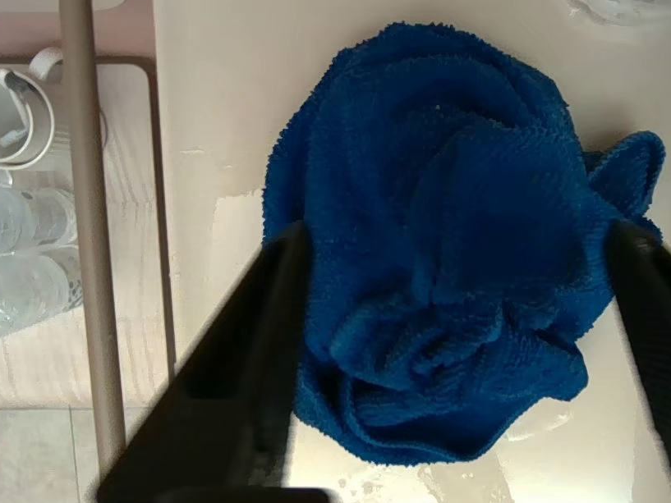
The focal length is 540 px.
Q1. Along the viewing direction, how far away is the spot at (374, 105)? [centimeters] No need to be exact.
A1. 15 cm

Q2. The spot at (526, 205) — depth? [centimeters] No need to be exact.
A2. 14 cm

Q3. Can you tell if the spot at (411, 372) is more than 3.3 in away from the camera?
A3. yes

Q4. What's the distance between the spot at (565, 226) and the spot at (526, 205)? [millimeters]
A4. 12 mm

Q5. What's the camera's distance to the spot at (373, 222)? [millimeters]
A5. 156 mm

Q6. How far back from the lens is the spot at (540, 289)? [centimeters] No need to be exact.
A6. 14 cm

